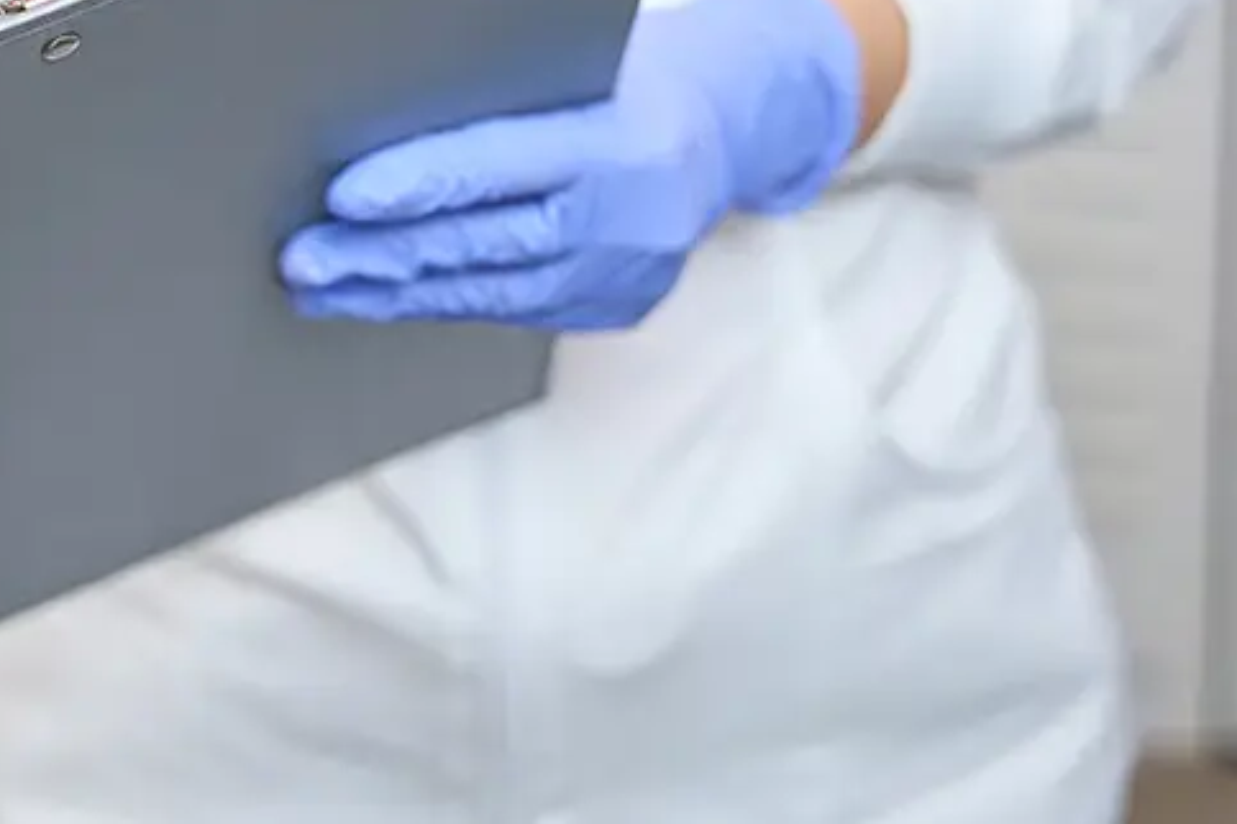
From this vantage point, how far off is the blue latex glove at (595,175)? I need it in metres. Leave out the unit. 0.966
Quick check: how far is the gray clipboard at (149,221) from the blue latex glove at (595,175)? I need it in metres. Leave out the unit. 0.111
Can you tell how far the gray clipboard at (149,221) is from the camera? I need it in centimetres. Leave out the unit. 92.4
